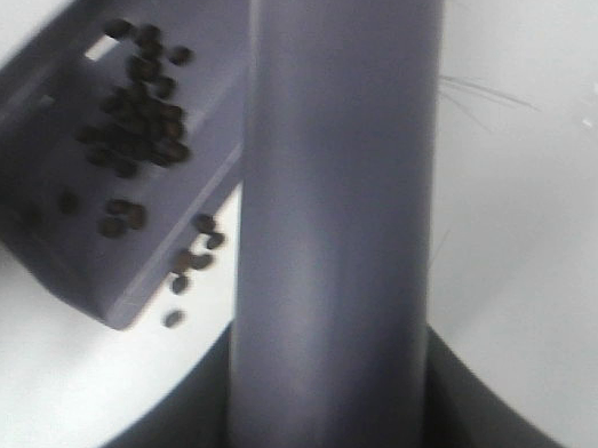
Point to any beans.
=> (x=143, y=129)
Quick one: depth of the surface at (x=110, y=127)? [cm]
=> 25.9 cm
